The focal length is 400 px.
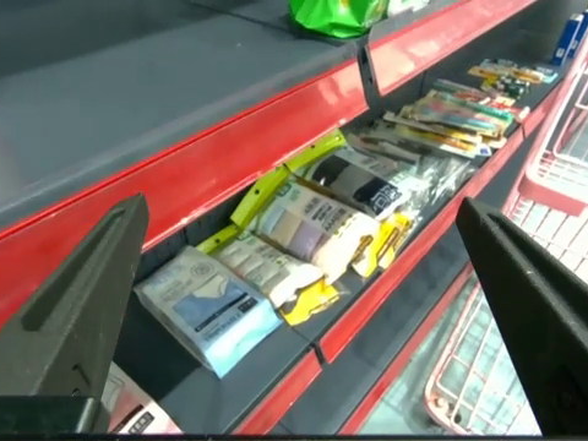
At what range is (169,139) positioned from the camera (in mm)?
200

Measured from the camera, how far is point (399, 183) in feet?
2.261

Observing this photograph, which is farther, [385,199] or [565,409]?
[385,199]

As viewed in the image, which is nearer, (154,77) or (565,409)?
(565,409)

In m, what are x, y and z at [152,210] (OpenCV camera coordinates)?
(-0.071, -0.005, 0.197)

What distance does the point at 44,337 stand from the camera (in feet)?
0.250

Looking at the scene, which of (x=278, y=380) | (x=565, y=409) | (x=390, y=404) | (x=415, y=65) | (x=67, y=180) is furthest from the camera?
(x=390, y=404)

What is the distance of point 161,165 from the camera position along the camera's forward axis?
197mm

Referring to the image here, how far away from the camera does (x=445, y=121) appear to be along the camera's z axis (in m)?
0.981

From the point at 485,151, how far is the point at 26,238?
3.129 feet

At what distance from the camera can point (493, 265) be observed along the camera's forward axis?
0.115m

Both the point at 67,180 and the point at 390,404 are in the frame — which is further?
the point at 390,404

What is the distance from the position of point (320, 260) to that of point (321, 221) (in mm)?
67

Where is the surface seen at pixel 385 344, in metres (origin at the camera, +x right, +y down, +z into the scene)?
(0.220, 0.303, 0.985)

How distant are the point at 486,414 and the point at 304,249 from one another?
26.78 inches

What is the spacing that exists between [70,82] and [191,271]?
39.7 cm

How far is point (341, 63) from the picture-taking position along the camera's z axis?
0.283 m

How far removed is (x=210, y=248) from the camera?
68.6 centimetres

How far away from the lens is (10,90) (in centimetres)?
24.1

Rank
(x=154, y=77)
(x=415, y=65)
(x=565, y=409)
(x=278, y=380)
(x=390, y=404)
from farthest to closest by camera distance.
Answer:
(x=390, y=404) → (x=278, y=380) → (x=415, y=65) → (x=154, y=77) → (x=565, y=409)

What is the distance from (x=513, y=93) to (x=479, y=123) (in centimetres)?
27.9

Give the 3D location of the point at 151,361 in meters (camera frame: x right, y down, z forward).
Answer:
(-0.194, 0.192, 0.533)

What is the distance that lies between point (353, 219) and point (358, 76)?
1.210 feet
